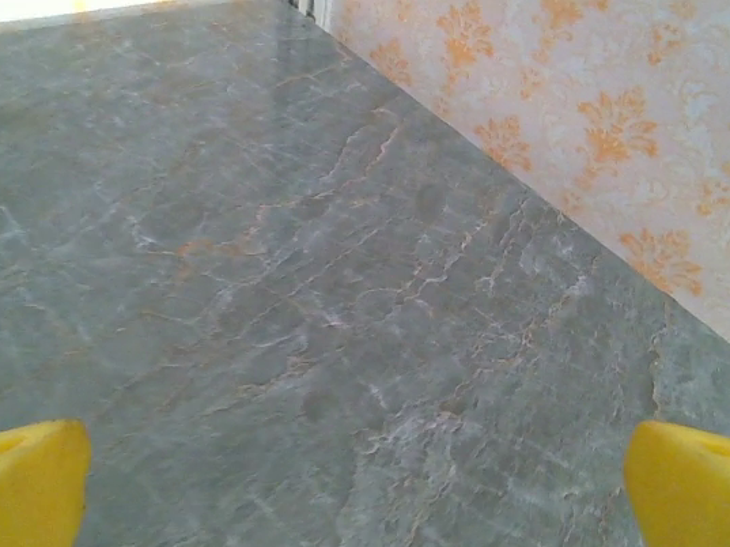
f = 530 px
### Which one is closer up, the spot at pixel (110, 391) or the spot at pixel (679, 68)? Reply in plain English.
The spot at pixel (110, 391), by the look of it.

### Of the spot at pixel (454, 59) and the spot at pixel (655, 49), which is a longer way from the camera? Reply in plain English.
the spot at pixel (454, 59)

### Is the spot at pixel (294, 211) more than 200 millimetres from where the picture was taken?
Yes.

